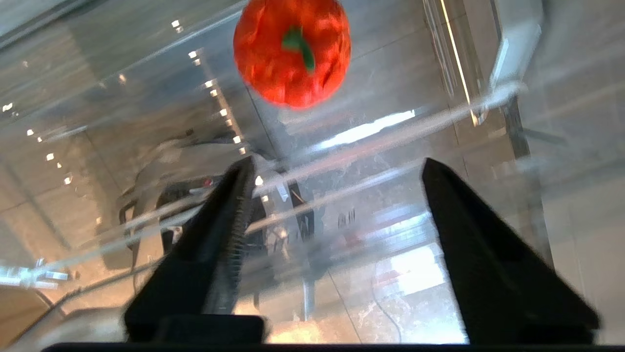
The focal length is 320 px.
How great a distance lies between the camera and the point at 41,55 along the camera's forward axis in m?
0.303

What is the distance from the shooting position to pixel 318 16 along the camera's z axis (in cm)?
16.8

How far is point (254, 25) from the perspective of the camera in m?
0.170

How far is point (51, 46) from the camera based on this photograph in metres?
0.301

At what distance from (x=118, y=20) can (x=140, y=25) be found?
0.83 inches

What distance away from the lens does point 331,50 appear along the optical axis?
0.576ft

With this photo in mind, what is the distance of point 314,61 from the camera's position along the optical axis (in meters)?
0.175

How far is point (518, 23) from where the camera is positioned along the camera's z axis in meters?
0.180

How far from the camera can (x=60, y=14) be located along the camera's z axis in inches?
11.52

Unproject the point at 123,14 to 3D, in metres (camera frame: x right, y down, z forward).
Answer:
(-0.177, -0.152, 0.292)

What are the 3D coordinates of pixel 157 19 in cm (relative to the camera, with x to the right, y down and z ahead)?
(-14.6, -14.8, 29.2)
